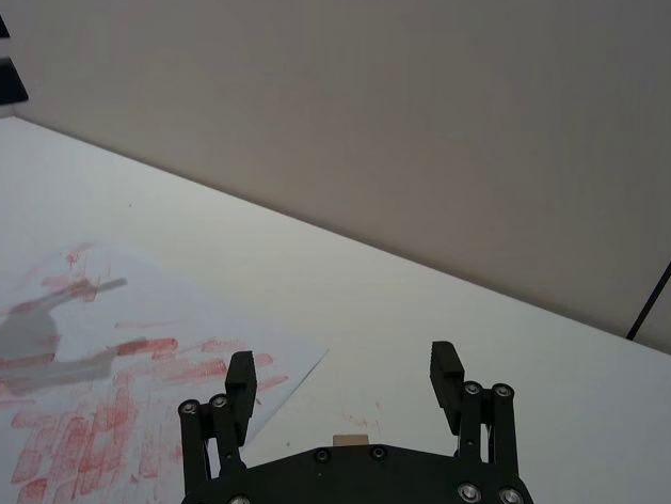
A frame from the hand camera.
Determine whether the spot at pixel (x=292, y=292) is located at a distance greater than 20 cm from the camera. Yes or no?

yes

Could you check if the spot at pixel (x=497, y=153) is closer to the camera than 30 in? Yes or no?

yes

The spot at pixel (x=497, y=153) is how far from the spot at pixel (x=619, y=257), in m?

0.131 m

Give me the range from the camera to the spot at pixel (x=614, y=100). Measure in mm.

299 mm

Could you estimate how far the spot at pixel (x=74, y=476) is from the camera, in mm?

226 mm

